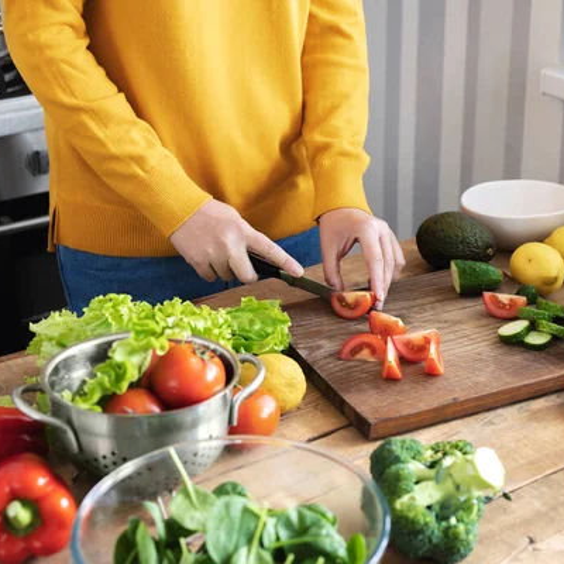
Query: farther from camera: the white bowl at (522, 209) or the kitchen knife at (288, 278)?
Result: That would be the white bowl.
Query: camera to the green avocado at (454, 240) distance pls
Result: Around 1.96 metres.
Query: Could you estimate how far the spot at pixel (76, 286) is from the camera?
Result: Roughly 2.03 metres.
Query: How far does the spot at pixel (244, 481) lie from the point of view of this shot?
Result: Maybe 1.45 metres.
